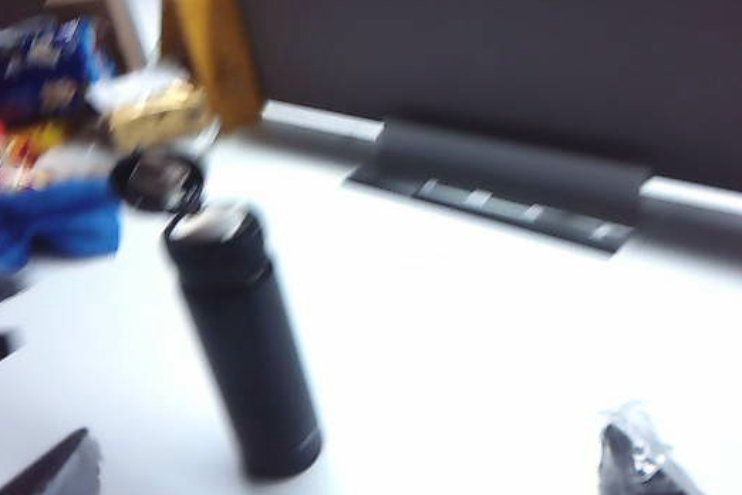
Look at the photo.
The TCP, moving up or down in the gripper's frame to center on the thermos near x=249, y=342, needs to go 217 mm down.
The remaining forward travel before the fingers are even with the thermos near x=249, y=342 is 226 mm.
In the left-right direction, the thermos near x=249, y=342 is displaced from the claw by 96 mm to the left.
